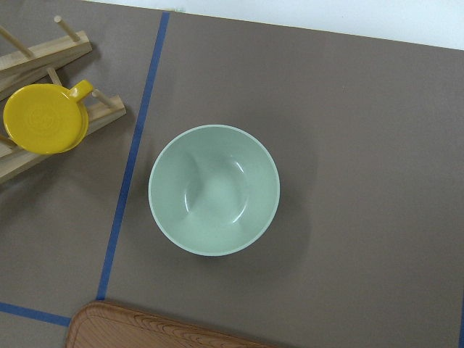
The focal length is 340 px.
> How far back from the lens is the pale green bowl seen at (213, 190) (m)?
0.390 m.
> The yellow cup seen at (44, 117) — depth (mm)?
318 mm.
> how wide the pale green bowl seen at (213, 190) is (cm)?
13.2 cm.
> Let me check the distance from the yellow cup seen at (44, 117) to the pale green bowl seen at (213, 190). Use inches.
7.3 in.
